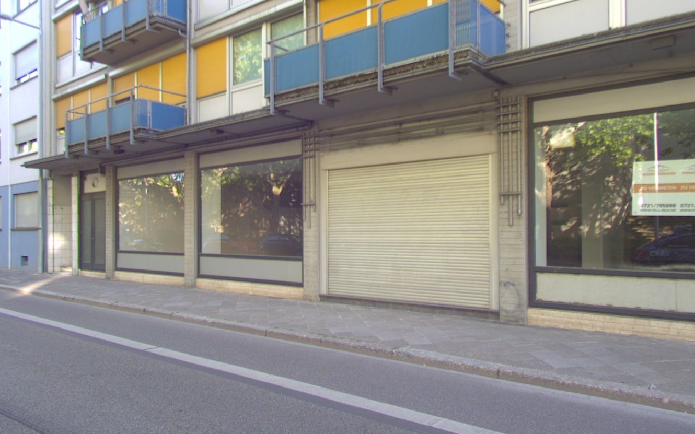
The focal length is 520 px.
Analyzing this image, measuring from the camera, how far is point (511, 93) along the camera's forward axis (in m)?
8.28

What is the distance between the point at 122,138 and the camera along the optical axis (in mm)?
12341

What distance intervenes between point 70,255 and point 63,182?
256cm

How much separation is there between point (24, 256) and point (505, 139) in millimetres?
18384

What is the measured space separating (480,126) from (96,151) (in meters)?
10.0

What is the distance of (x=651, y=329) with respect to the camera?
7224 millimetres

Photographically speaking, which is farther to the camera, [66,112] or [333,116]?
[66,112]

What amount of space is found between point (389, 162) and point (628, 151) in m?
7.41

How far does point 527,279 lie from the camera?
8046 millimetres

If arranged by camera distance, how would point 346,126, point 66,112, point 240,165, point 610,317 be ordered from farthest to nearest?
point 66,112 > point 240,165 > point 346,126 > point 610,317

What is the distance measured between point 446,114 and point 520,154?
56.0 inches

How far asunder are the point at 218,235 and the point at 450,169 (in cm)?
679

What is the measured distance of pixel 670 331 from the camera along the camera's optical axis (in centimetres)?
709

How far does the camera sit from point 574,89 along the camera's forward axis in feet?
25.7

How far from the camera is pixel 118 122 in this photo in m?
12.4

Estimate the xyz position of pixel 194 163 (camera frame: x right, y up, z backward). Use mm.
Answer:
(-3849, 1312, -12799)

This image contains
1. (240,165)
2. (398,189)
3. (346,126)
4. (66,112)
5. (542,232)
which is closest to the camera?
(542,232)

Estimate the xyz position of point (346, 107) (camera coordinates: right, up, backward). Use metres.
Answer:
(-0.04, 1.91, -9.46)

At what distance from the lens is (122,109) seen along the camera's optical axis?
12342 mm

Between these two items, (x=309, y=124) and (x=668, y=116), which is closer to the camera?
(x=668, y=116)

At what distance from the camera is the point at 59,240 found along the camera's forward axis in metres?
17.6

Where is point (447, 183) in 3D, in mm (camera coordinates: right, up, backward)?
(1647, 550, -8959)

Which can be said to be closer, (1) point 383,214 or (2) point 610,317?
(2) point 610,317
